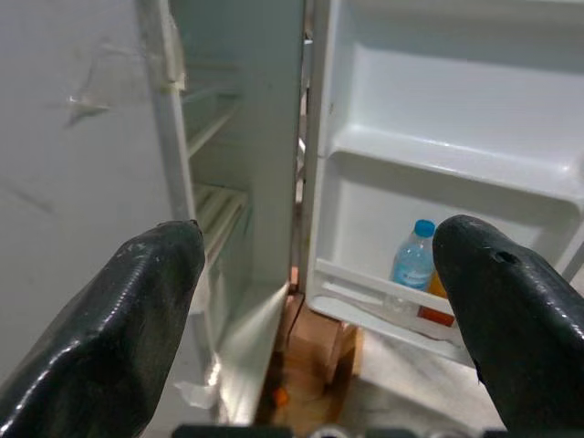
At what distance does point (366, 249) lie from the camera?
2.081 feet

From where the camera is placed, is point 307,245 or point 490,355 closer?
point 490,355

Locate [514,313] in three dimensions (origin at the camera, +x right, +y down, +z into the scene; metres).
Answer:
(0.041, 0.018, 0.069)

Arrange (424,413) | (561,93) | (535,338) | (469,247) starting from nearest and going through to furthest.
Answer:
(535,338) < (469,247) < (561,93) < (424,413)

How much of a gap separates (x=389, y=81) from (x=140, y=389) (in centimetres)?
49.4

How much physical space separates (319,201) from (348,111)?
132 millimetres

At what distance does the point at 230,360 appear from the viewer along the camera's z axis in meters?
0.630

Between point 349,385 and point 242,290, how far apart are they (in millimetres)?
357

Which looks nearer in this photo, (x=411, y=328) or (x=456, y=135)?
(x=456, y=135)

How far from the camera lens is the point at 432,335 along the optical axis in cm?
62.2

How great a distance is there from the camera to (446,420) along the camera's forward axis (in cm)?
79.3

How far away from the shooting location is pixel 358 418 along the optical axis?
0.798 meters

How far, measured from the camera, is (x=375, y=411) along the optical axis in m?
0.808

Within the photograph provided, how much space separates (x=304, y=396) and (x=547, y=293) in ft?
2.762

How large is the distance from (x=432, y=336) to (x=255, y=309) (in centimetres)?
32.5

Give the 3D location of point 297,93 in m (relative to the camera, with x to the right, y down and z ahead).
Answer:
(0.004, -0.174, 0.518)

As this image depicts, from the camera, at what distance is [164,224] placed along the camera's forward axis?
0.299ft

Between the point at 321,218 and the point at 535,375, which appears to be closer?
the point at 535,375

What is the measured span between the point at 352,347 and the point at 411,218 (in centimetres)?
44.8

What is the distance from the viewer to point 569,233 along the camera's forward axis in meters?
0.449

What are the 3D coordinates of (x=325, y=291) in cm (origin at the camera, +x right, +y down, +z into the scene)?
(5.7, 13.4, 67.5)

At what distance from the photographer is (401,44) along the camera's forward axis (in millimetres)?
456

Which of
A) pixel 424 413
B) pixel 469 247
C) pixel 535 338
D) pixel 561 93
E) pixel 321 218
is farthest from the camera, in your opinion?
pixel 424 413
